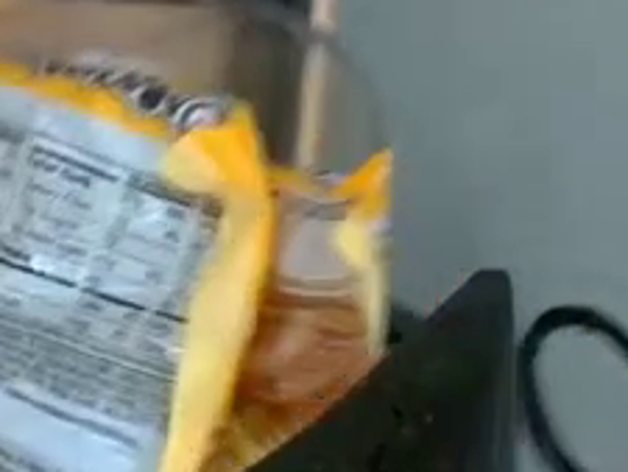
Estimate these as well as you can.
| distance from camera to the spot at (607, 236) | 1.3 m |
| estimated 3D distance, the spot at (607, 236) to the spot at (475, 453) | 1.3 m |
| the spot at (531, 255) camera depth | 1.3 m |
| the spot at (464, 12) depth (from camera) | 1.2 m |
